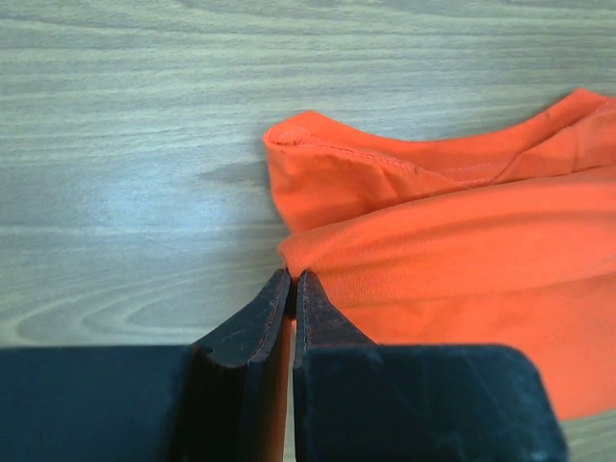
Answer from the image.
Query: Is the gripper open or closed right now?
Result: The gripper is closed, with its fingertips pinched together.
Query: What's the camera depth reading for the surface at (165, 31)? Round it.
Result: Around 19 cm
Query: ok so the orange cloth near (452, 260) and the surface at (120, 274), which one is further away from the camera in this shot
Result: The surface at (120, 274)
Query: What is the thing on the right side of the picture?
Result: It is a piece of bright orange-red fabric with folds in it.
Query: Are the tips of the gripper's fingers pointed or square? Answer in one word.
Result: Pointed
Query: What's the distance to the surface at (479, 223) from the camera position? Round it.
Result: Around 18 cm
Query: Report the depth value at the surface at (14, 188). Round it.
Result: Around 19 cm
